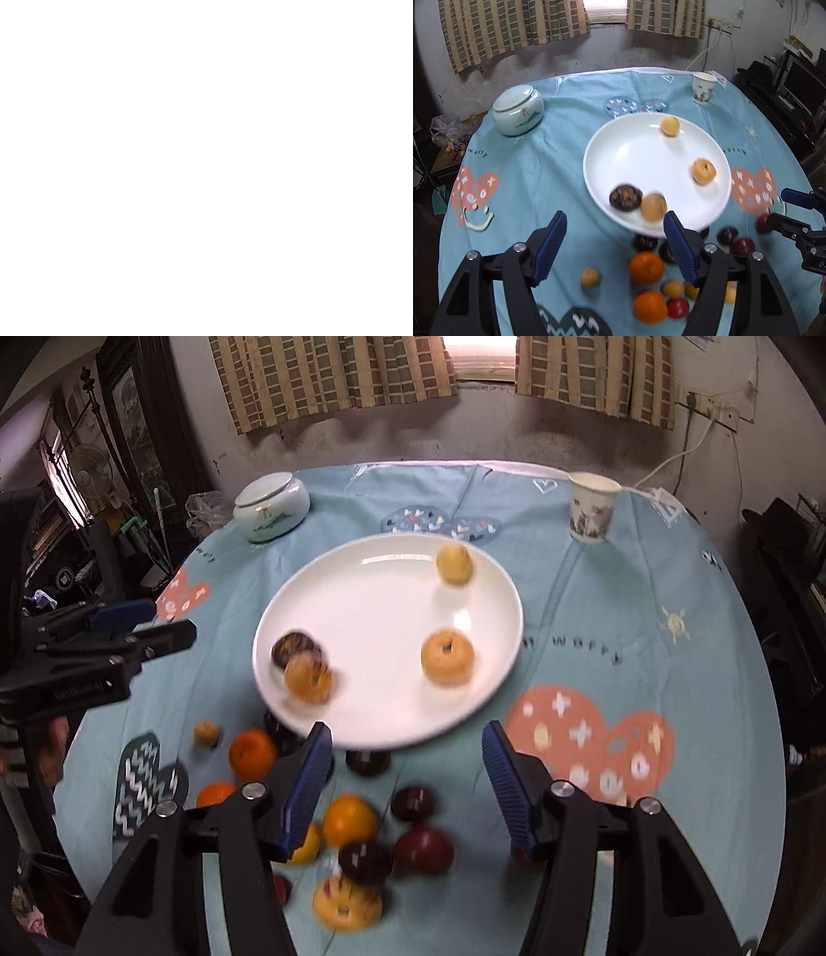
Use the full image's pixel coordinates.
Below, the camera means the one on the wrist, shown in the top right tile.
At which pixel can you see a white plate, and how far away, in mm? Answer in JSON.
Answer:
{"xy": [629, 158], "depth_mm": 318}

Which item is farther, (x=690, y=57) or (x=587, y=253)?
(x=690, y=57)

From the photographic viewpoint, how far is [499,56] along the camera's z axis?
0.708 metres

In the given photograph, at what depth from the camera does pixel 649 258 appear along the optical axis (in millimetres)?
193

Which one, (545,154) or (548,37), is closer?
(545,154)

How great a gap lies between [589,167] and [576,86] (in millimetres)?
335

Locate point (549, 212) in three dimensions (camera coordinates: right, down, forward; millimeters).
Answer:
(-109, 70, 254)

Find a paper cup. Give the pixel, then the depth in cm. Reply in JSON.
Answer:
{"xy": [704, 88], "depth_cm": 40.4}

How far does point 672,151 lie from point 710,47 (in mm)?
1053

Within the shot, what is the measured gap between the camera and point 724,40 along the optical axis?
79.4cm

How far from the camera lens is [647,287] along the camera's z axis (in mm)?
194

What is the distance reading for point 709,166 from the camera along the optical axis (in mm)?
270

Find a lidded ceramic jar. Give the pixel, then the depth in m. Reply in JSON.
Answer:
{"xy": [519, 110], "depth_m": 0.322}

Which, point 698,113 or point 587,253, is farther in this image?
point 698,113

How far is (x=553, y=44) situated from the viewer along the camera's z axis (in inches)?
30.15

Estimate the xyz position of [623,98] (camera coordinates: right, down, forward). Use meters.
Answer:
(0.012, -0.185, 0.444)

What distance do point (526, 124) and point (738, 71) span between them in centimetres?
136.4

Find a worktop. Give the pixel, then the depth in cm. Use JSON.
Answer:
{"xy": [546, 163], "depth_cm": 31.2}

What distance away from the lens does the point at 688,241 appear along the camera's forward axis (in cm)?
8.3

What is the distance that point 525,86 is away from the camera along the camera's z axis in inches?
13.80

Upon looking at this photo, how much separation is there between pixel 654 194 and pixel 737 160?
0.236 meters
